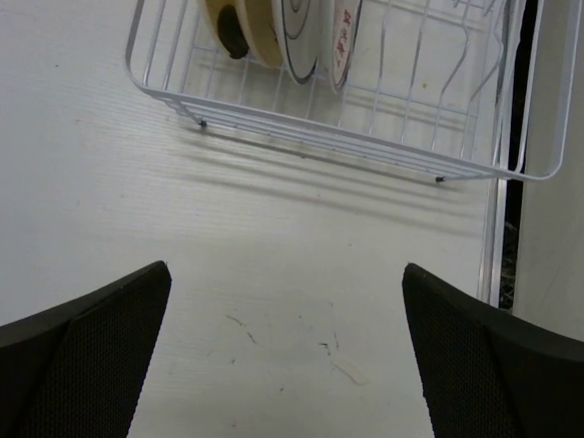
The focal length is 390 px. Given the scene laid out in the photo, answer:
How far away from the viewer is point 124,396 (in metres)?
0.112

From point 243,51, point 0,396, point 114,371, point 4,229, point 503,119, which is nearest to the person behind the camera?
point 0,396

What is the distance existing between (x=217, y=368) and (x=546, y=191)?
364mm

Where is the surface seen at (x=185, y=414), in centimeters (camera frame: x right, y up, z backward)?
(-9.4, -17.2, -34.2)

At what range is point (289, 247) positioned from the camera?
1.198 feet

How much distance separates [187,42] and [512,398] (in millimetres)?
385

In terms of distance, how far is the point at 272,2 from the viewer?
9.32 inches

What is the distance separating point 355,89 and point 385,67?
40 mm

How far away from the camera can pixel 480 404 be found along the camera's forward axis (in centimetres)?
8.3

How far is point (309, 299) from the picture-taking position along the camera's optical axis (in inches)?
14.29

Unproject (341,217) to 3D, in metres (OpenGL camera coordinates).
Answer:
(0.047, 0.001, -0.373)

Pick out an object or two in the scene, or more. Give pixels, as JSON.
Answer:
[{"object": "white wire dish rack", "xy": [413, 157]}]

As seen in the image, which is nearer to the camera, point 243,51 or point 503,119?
point 243,51

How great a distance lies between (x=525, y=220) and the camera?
407 millimetres

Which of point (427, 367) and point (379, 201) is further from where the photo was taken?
point (379, 201)

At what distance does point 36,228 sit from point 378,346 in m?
0.324

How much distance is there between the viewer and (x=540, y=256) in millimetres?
380

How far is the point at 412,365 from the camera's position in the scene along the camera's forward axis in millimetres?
368
